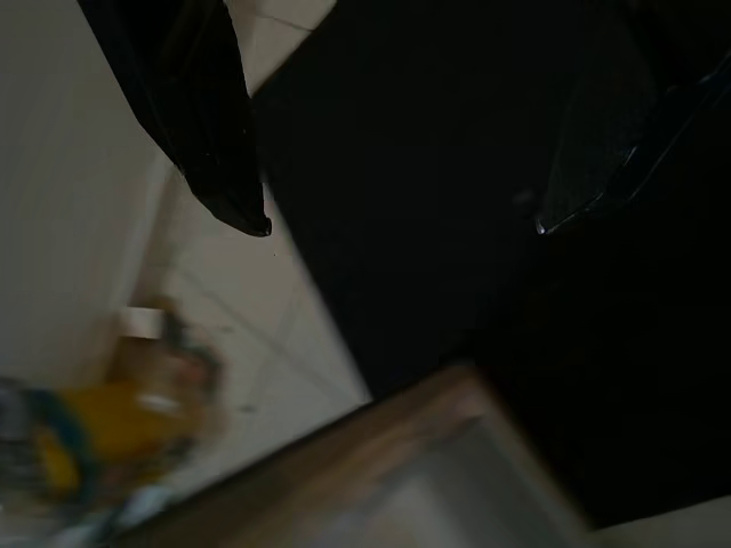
### If I'm looking through this camera, how far away is the spot at (153,234)? Tell me briefly.
Roughly 37.0in from the viewpoint.

### Distance of the spot at (187,405) from the lens? Answer in a sentence.
It's about 35.9in away.

### Need to know if the spot at (620,140) is further from the camera than the spot at (186,289).
no

### How far is the spot at (217,299) from me, looking through this camera? Answer in a sentence.
It's roughly 36.7in from the lens.

### Let me check the distance from the spot at (217,299) to the spot at (187,405). Answer in a sentence.
They're about 8.7in apart.

### Work out how far the spot at (160,272) is from the camera's viewpoint. Tell me briefly.
Approximately 39.3in.

### Give me the depth of the spot at (193,329). Tell me briefly.
Estimated at 38.2in.

